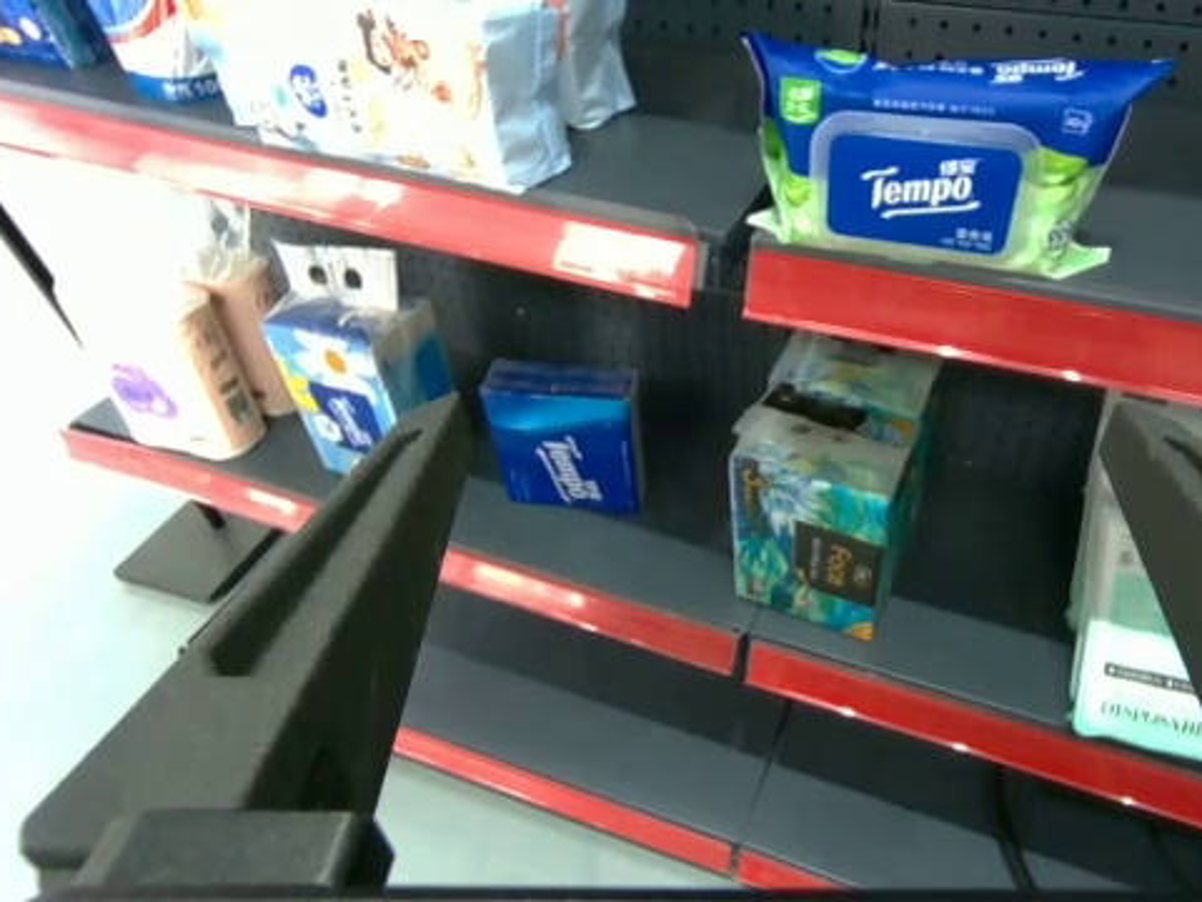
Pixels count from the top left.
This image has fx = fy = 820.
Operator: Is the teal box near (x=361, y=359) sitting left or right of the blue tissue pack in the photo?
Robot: left
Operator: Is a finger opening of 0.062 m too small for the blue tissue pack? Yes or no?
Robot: Yes.
